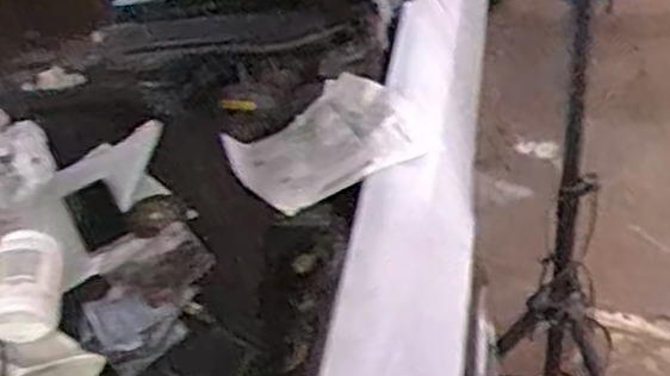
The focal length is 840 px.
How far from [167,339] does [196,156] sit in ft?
1.10

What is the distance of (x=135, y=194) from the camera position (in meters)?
1.37

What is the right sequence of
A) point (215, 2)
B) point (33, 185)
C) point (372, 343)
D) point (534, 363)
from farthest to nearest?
1. point (534, 363)
2. point (215, 2)
3. point (33, 185)
4. point (372, 343)

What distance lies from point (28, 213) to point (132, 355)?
32.5 cm

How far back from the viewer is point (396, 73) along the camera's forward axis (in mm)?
1631

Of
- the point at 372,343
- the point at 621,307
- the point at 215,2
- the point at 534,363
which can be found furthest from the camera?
the point at 621,307

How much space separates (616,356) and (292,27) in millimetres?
1139

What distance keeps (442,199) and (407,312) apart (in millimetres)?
251

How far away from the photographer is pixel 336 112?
1544 mm

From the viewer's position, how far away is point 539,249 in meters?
2.22

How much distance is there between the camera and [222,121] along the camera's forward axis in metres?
1.67

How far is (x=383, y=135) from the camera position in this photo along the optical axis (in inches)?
54.49

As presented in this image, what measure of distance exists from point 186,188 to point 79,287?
256 mm

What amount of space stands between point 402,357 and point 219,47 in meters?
0.77

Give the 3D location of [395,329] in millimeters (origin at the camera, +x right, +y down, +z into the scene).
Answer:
(84, 198, 1173)

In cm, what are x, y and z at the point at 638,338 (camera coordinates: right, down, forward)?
(75.8, 37.7, 209.9)

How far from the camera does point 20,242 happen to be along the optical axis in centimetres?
118.7

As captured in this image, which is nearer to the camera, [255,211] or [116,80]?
[255,211]

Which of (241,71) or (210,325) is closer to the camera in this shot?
(210,325)

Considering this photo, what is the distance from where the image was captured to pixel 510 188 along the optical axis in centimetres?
288.5

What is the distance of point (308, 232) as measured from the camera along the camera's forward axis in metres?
1.30

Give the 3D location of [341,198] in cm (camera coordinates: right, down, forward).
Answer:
(1.0, 1.6, 130.2)

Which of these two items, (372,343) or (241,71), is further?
(241,71)
